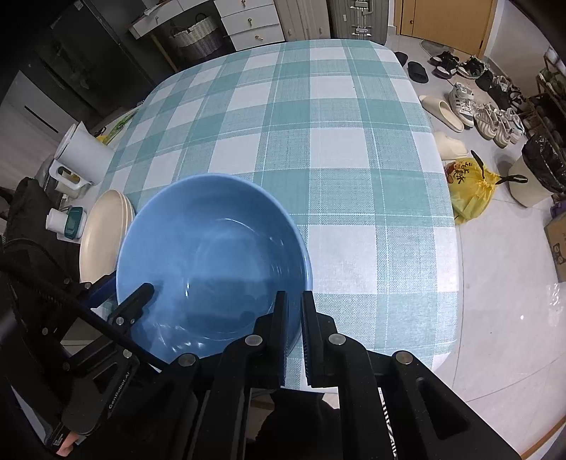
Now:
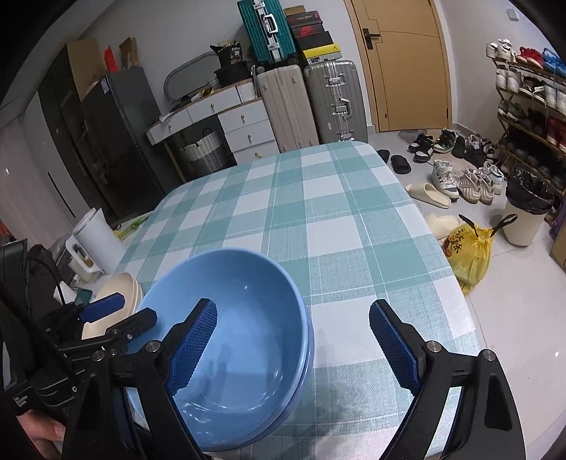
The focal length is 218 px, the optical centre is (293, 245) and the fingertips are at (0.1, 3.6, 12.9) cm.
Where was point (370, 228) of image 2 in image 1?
[380, 148]
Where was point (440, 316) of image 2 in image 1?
[431, 266]
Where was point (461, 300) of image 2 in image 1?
[454, 254]
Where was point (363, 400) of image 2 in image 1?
[347, 331]
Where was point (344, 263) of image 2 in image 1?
[347, 182]
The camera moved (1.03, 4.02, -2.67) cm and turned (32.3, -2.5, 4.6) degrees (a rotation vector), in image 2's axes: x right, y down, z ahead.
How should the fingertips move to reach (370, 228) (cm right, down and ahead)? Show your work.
Same point in image 1: (380, 148)
Lens distortion: too large to triangulate
Depth ≈ 31.2 cm
Right of the camera ≈ 11.6 cm
Down from the camera ≈ -2.5 cm
Offset = (right, down, depth) - fingertips = (11.6, -2.5, 31.2) - (0.1, 3.6, 12.9) = (11.5, -6.1, 18.3) cm
If I closed now, would that point be between the fingertips? no
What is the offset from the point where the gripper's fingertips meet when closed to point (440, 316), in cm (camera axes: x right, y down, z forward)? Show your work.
Same point in image 1: (431, 266)
Lens distortion: too large to triangulate
Depth ≈ 18.9 cm
Right of the camera ≈ 16.2 cm
Down from the camera ≈ 7.8 cm
Offset = (right, down, depth) - fingertips = (16.2, 7.8, 18.9) - (0.1, 3.6, 12.9) = (16.1, 4.2, 6.0) cm
If I closed now, would that point be between the fingertips? no
